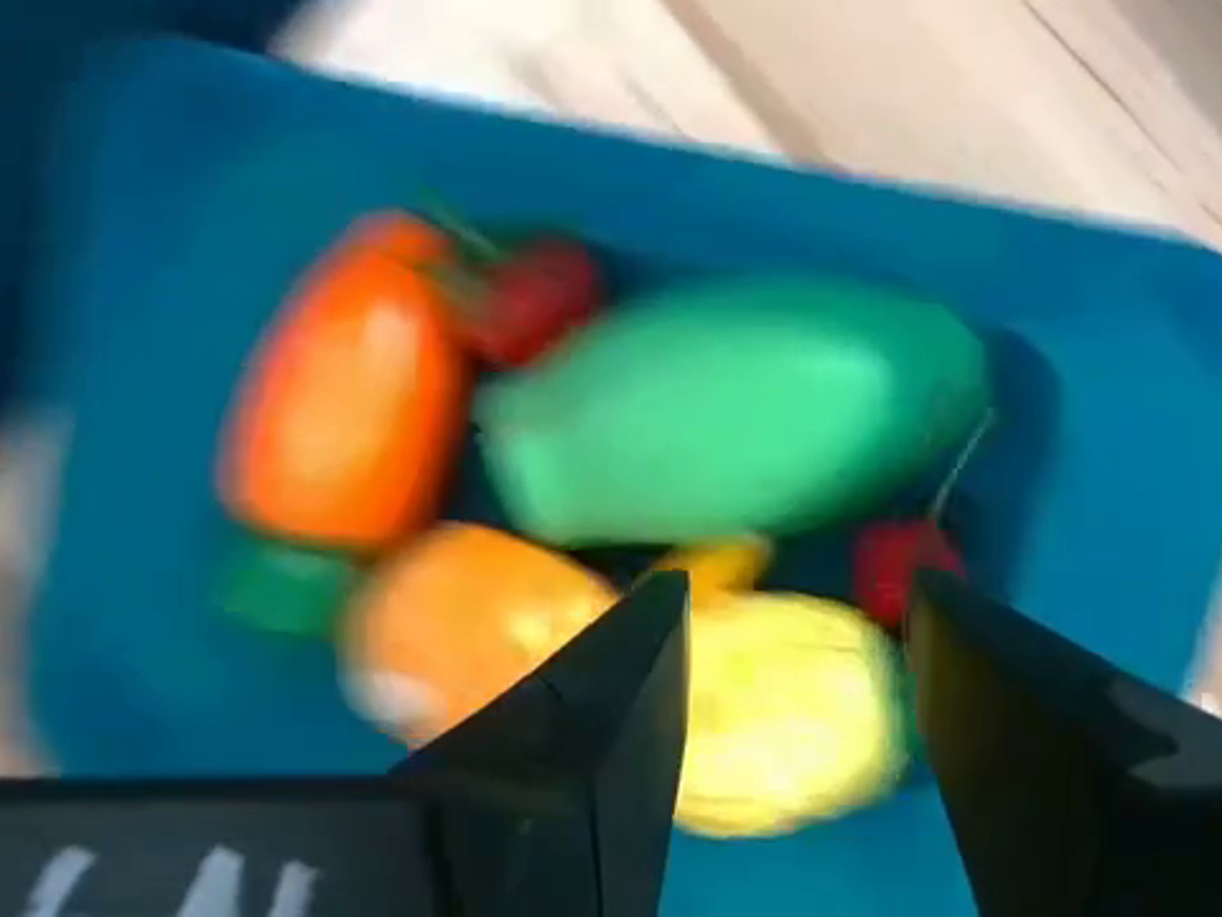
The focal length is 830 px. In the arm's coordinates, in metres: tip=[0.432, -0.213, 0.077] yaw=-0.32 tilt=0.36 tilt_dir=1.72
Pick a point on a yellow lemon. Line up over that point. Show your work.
Yellow lemon: pixel (775, 719)
Spot straight below the gripper: (832, 541)
Offset right in the picture ≈ -0.009 m
Offset up in the picture ≈ -0.028 m
Picture right, in the arm's axes = (cos(yaw), sin(yaw)) = (cos(-0.32), sin(-0.32)) = (0.949, -0.315)
Picture up, in the arm's axes = (-sin(yaw), cos(yaw)) = (0.315, 0.949)
Move = offset right · picture right + offset up · picture up = -0.009 · (0.949, -0.315) + (-0.028) · (0.315, 0.949) = (-0.017, -0.024) m
New position = tip + move = (0.432, -0.213) + (-0.017, -0.024) = (0.415, -0.237) m
Length of the move = √((-0.017)² + (-0.024)²) = 0.029 m
Lined up already (within 0.02 m)? 0.029 ≥ 0.02, so no
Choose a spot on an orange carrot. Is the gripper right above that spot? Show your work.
Orange carrot: pixel (350, 396)
Spot straight below the gripper: (832, 541)
Offset right in the picture ≈ -0.095 m
Offset up in the picture ≈ 0.029 m
Picture right, in the arm's axes = (cos(yaw), sin(yaw)) = (cos(-0.32), sin(-0.32)) = (0.949, -0.315)
Picture up, in the arm's axes = (-sin(yaw), cos(yaw)) = (0.315, 0.949)
Move = offset right · picture right + offset up · picture up = -0.095 · (0.949, -0.315) + 0.029 · (0.315, 0.949) = (-0.081, 0.057) m
New position = tip + move = (0.432, -0.213) + (-0.081, 0.057) = (0.351, -0.156) m
Length of the move = √((-0.081)² + 0.057²) = 0.099 m
Lined up (within 0.02 m)? 0.099 ≥ 0.02, so no
